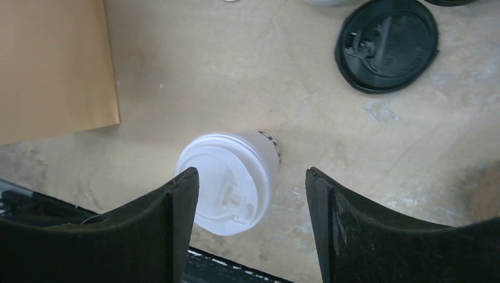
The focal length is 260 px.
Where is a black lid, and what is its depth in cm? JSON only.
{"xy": [386, 49], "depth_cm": 23.8}
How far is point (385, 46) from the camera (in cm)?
23.8
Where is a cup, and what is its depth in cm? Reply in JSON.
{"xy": [234, 159], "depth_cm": 19.9}
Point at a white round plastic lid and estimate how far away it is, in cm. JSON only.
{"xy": [228, 198], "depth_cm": 20.9}
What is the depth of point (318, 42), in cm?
27.4
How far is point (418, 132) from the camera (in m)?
0.264
